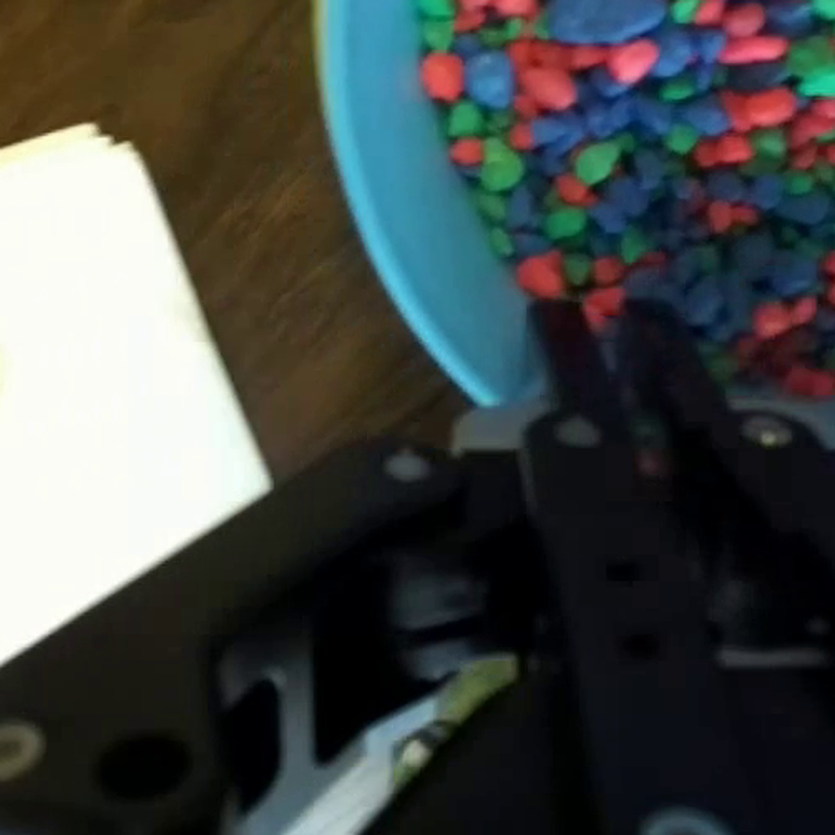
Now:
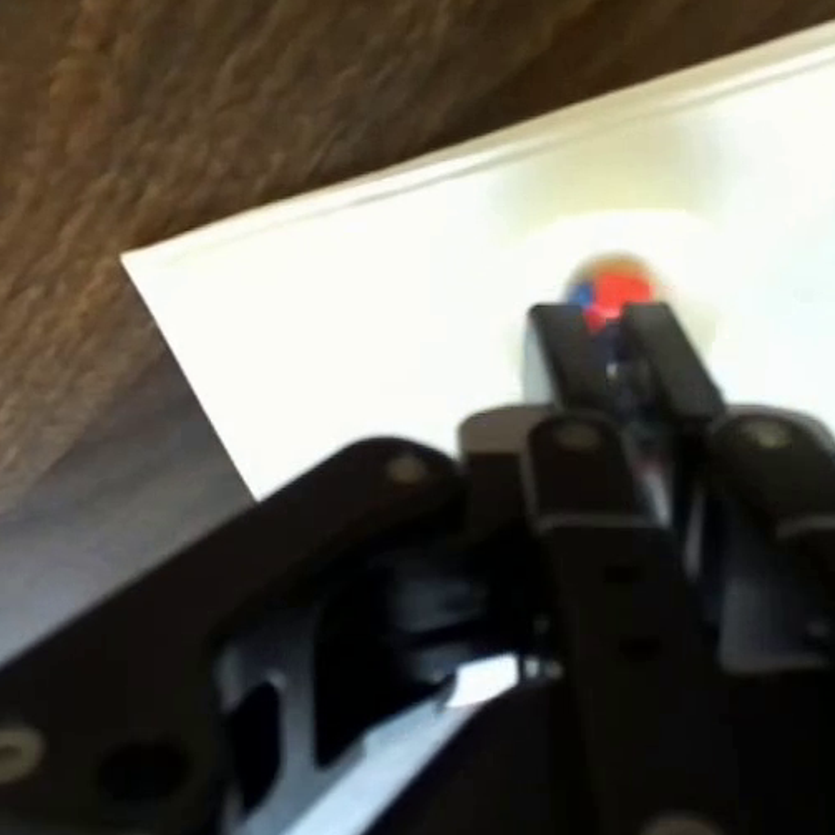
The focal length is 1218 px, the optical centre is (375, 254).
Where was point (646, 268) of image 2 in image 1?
out of view
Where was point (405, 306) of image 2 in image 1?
out of view
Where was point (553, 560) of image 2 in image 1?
on the gripper
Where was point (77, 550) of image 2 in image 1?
out of view
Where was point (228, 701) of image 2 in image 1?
on the gripper
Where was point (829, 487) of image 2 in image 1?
on the gripper
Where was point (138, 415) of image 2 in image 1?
out of view
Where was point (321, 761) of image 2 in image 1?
on the gripper
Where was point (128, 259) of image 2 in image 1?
out of view
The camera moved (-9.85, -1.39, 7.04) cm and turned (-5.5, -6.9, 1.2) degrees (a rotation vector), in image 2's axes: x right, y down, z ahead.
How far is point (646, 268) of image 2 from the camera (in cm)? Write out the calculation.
Same point in image 1: out of view, so can't triangulate
Depth ~ 19.4 cm
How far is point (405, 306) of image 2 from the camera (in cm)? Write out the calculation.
Same point in image 1: out of view, so can't triangulate
Depth ~ 19.8 cm
